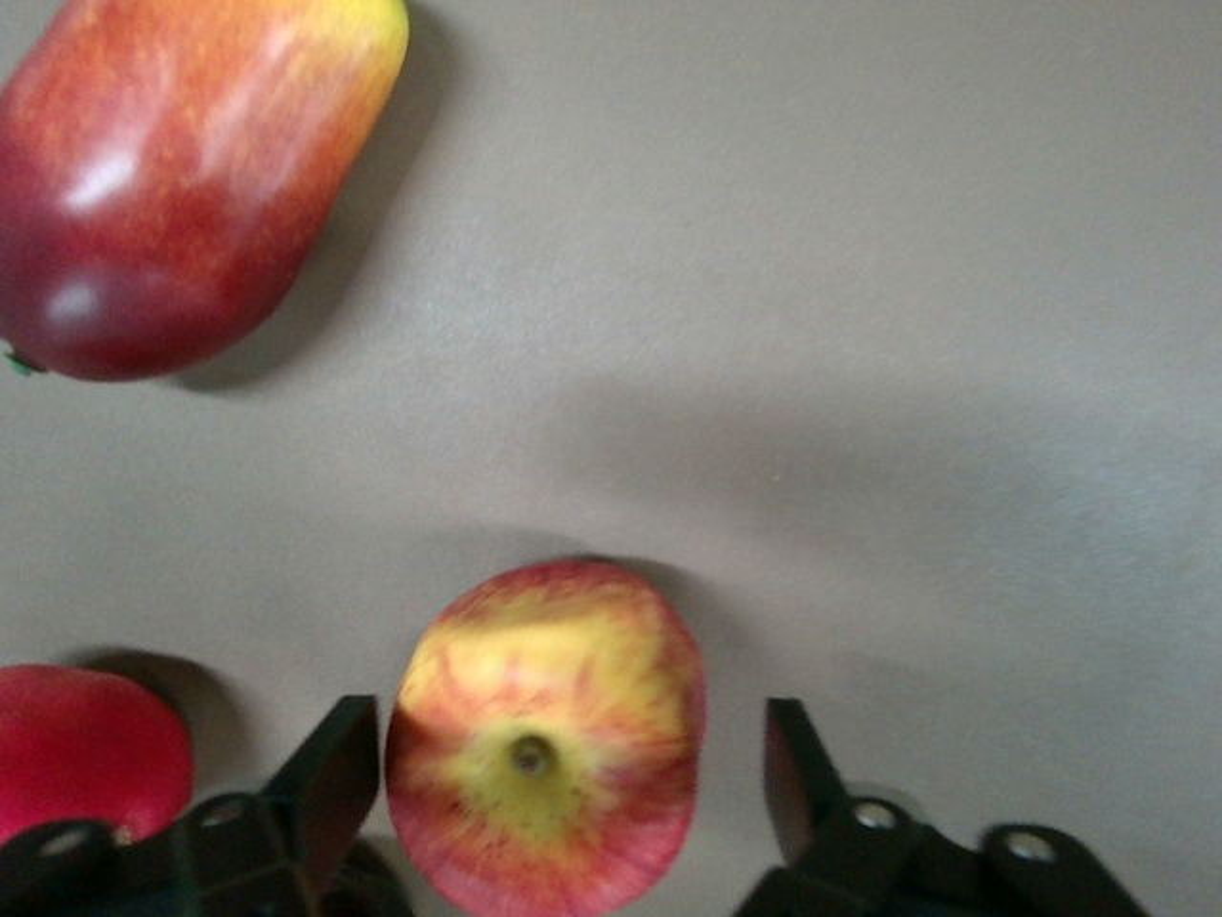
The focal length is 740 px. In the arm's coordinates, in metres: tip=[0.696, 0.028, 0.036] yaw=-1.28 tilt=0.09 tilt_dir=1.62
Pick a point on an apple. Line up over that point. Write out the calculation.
Apple: at (545, 734)
Going straight down, the gripper lands at: (570, 746)
Error right in the image ≈ -0.001 m
Error up in the image ≈ 0.015 m
Image right, in the arm's axes = (cos(yaw), sin(yaw)) = (cos(-1.28), sin(-1.28)) = (0.287, -0.958)
Image up, in the arm's axes = (-sin(yaw), cos(yaw)) = (0.958, 0.287)
Move = error right × image right + error up × image up = -0.001 × (0.287, -0.958) + 0.015 × (0.958, 0.287) = (0.014, 0.005) m
New position = tip + move = (0.696, 0.028) + (0.014, 0.005) = (0.710, 0.033) m
Length of the move = √(0.014² + 0.005²) = 0.015 m
Lined up before moving (within 0.02 m)? 0.015 < 0.02, so yes
